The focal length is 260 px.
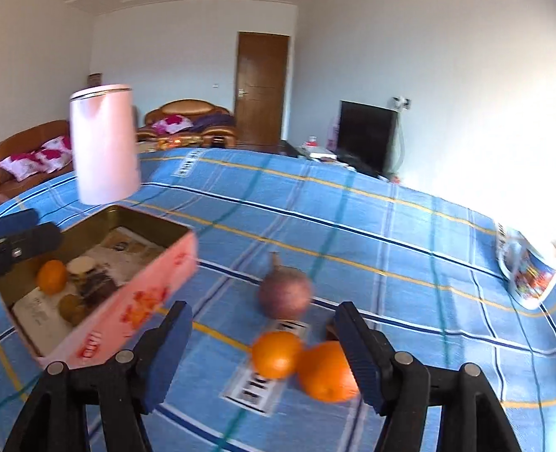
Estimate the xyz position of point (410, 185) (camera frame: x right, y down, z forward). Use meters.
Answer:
(0.855, -0.265, 1.484)

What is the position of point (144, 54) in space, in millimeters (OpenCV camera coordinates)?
(-2114, -2851, 3088)

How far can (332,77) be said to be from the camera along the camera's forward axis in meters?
2.46

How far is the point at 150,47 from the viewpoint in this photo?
3.06m

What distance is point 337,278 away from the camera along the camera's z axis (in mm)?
279

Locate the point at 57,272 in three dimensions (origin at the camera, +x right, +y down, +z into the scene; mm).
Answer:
(-228, 46, 189)

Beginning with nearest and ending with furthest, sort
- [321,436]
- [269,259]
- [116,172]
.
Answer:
[321,436] → [269,259] → [116,172]

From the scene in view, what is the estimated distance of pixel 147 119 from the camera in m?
3.32

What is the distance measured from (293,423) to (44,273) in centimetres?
27.3

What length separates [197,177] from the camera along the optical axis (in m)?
0.47

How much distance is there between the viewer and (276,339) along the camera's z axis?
167 mm

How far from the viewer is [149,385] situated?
0.190ft

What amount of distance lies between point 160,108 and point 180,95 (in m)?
0.49

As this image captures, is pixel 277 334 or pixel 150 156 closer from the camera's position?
pixel 277 334

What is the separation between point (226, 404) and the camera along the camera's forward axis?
0.466 feet

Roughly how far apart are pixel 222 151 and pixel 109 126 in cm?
23.2

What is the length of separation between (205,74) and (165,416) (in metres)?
4.45

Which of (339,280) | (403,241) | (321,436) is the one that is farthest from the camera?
(403,241)

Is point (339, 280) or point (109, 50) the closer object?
point (339, 280)

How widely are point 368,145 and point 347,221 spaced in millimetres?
1503

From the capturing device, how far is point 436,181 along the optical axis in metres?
1.25

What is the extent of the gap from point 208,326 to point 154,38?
15.246ft

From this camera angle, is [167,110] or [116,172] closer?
[116,172]
